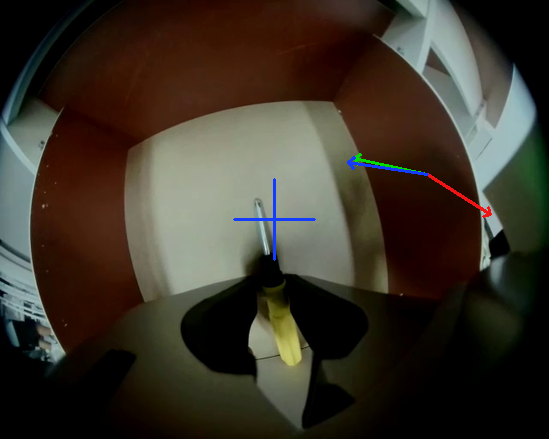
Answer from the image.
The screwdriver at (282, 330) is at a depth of 3.8 inches.
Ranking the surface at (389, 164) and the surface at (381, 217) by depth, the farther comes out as the surface at (381, 217).
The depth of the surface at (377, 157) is 4.0 inches.
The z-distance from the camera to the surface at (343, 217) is 4.5 inches.
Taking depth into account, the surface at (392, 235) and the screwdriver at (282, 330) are 5.6 inches apart.
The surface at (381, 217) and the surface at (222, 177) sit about 6.4 inches from each other.
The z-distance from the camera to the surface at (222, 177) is 4.2 inches.
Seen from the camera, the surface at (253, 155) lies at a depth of 4.3 inches.
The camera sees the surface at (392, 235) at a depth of 4.1 inches.
